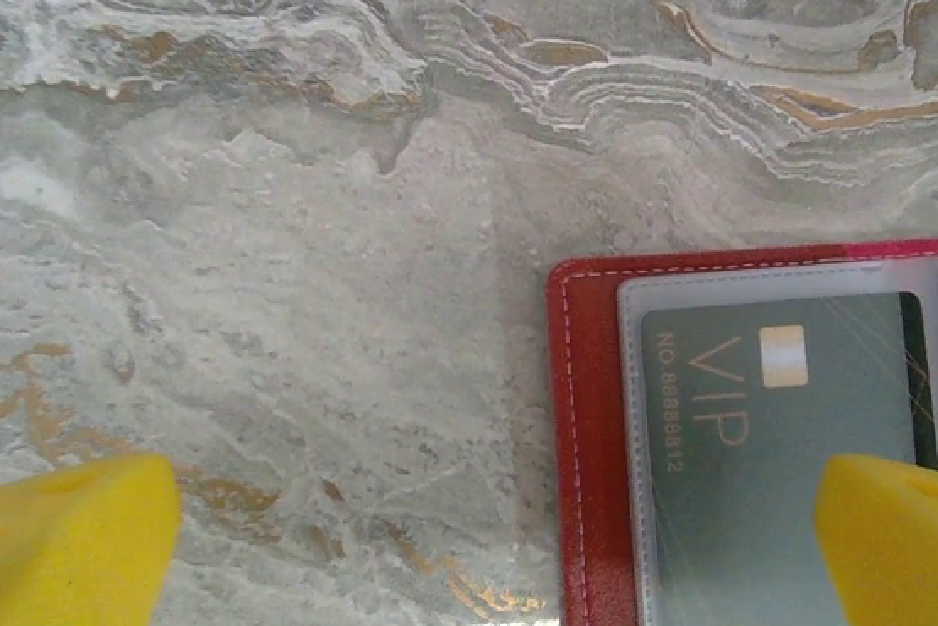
Operator: Does the seated card at 766,428 lie on the left-hand or right-hand side of the gripper? Reply in plain English.
Robot: Going by the photo, right.
Operator: Determine if the end effector, advanced 6cm along its pointing direction, would still be short of the seated card at 766,428.
Robot: no
